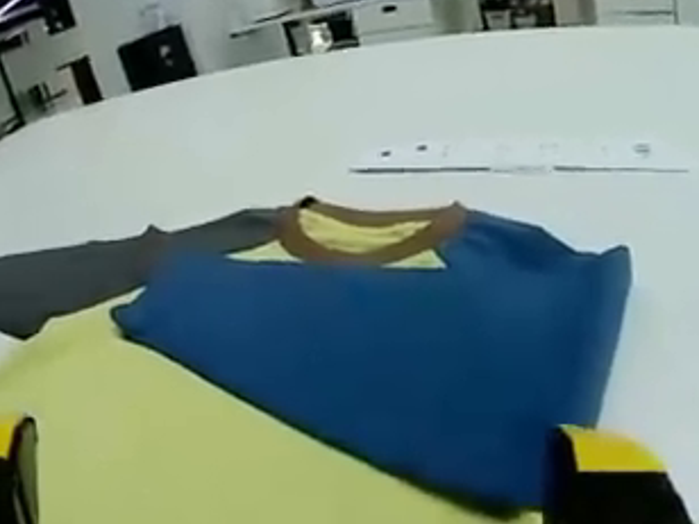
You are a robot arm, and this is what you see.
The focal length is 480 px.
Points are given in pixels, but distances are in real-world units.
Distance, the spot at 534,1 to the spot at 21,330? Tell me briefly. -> About 4.868 m.
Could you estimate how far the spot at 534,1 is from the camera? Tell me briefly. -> Roughly 3.900 m from the viewpoint.
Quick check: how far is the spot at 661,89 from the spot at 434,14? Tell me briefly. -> Looks like 1.871 m.
